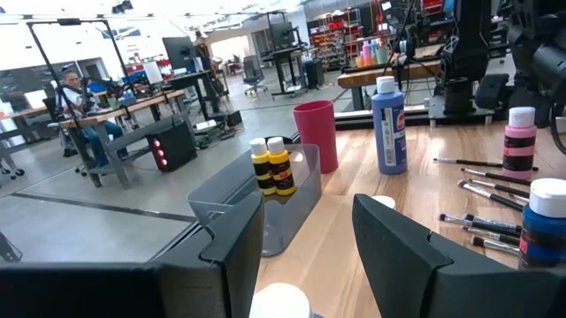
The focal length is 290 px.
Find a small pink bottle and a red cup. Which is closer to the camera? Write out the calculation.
Small pink bottle: at (519, 129), depth ~ 37.9 cm
Red cup: at (313, 113), depth ~ 50.8 cm
Depths: 37.9 < 50.8
Closer to the camera: small pink bottle
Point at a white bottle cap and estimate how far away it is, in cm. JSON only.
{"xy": [276, 146], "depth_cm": 44.0}
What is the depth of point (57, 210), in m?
2.998
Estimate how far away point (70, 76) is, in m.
2.939
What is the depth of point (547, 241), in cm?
21.3
